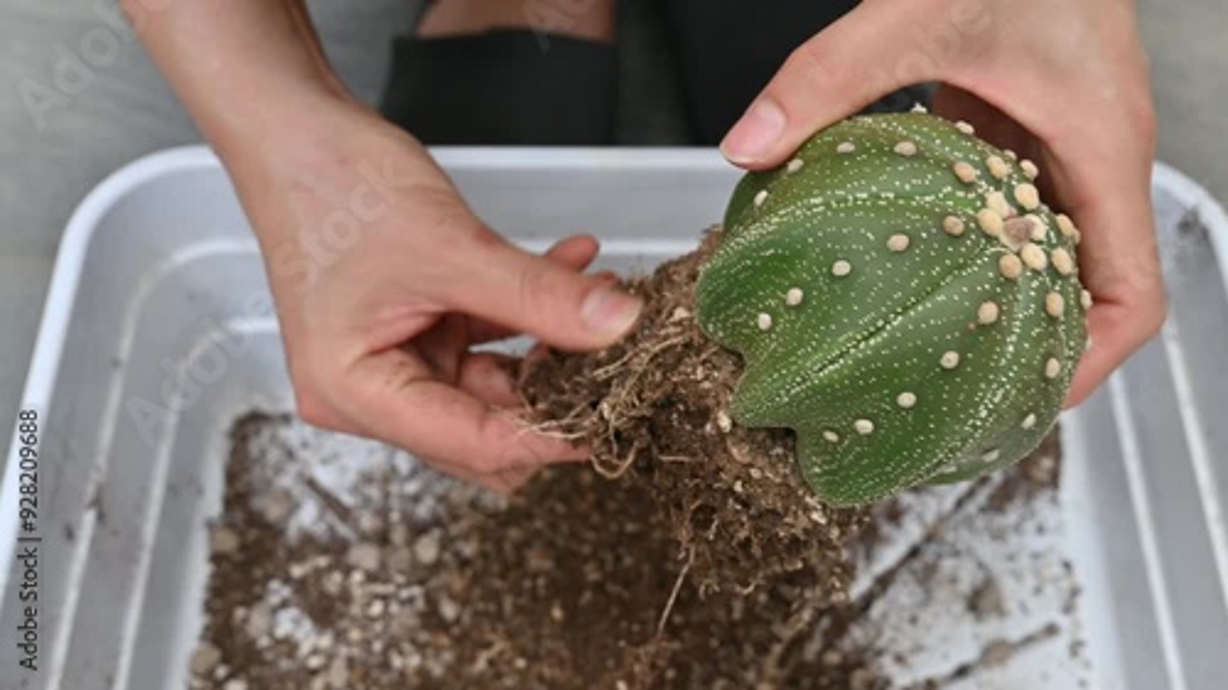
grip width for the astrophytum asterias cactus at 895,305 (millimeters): 89
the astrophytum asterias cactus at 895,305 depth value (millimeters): 446
